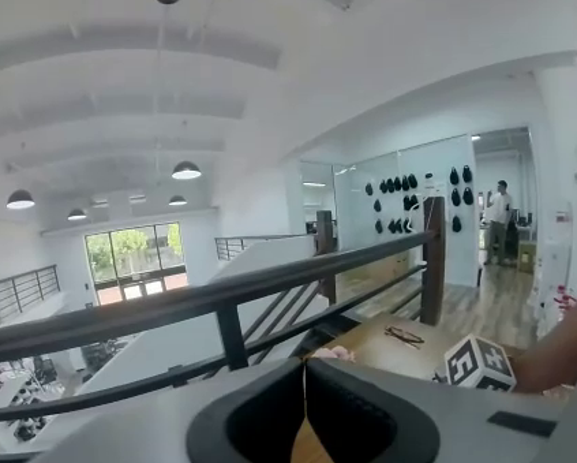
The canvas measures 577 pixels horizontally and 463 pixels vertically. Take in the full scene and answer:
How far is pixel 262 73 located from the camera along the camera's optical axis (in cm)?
305.8

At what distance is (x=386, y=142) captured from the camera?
3.150 m

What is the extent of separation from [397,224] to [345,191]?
1.329 m

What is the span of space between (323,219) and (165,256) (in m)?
5.689

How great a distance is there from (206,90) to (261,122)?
116.4 centimetres

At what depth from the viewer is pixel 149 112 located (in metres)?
3.182

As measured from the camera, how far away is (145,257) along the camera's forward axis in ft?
18.954

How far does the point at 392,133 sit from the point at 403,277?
2.541 meters

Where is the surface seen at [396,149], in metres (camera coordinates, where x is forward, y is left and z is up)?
(3.388, -1.920, 1.529)

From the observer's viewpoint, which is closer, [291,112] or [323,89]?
[323,89]

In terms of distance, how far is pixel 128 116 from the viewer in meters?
3.153

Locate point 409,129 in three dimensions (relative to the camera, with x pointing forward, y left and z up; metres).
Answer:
(2.536, -1.680, 1.493)

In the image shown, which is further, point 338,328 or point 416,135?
point 416,135

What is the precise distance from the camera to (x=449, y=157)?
2.665 metres

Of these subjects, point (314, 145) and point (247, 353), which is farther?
point (314, 145)

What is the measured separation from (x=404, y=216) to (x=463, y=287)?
1592 mm

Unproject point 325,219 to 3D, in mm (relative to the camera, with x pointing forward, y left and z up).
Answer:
(2532, -454, 157)

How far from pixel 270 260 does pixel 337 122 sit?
1697 mm

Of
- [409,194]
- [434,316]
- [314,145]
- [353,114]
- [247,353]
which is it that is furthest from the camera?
[409,194]

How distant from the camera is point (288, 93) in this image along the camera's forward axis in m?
2.764

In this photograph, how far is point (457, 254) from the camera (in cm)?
268.0

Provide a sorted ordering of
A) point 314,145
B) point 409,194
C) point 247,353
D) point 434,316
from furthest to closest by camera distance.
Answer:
1. point 409,194
2. point 314,145
3. point 434,316
4. point 247,353

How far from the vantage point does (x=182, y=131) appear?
14.066 ft
